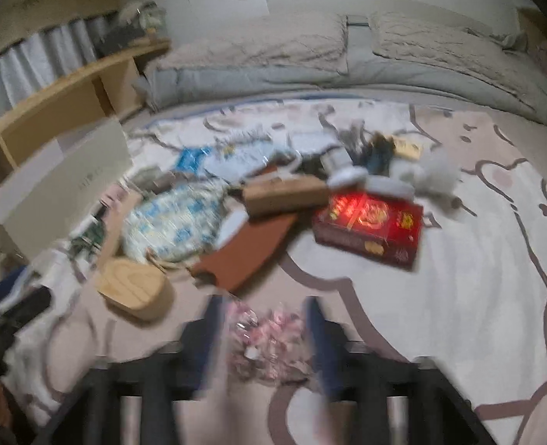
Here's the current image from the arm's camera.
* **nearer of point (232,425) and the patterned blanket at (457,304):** point (232,425)
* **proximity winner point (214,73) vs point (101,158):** point (101,158)
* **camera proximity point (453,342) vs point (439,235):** point (453,342)
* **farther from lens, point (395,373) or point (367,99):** point (367,99)
